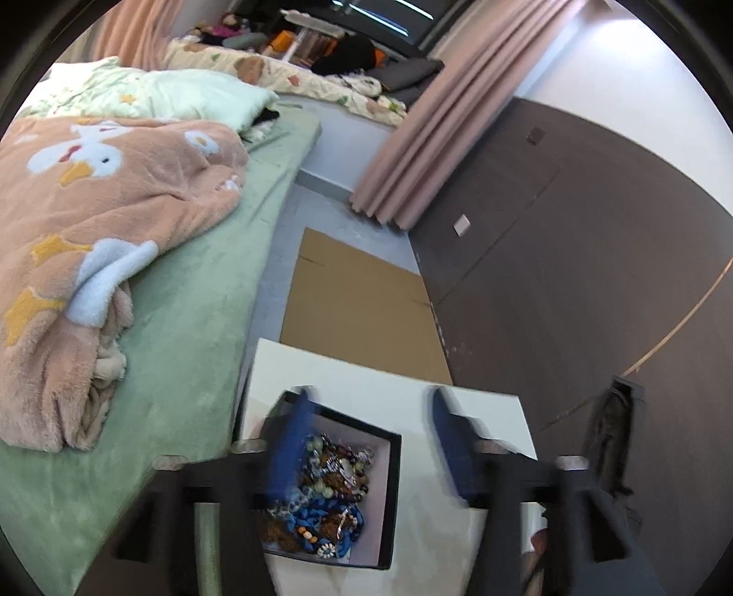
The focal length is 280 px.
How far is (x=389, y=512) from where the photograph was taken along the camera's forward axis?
0.168m

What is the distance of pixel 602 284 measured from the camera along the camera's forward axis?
1.963 ft

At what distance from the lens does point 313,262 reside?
3.595 ft

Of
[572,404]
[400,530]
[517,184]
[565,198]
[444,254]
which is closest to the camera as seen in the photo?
[400,530]

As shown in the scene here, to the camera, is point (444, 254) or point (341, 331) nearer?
point (341, 331)

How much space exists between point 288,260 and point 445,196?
98.1cm

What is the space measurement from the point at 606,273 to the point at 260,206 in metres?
0.880

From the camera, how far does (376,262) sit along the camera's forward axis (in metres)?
1.334

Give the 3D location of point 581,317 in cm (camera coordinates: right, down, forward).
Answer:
(61.1, -0.3, 64.7)

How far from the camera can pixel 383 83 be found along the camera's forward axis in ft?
3.973

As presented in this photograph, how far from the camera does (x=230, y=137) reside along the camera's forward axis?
0.400 meters

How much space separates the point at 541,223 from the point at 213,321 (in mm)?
1041

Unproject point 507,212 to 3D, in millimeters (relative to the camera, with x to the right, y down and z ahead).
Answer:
(574, -442, 1013)

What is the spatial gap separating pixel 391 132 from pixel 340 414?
1.537 meters

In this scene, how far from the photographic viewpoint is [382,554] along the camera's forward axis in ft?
0.474

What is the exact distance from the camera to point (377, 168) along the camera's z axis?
1.303m

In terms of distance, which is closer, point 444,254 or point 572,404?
point 572,404

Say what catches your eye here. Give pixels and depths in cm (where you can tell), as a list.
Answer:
- dark wall panel (573, 276): 69.6 cm
- green sheet (196, 293): 25.8 cm
- pink blanket (92, 219)
- black-rimmed box (386, 499): 17.8 cm
- white table (356, 376): 30.2 cm
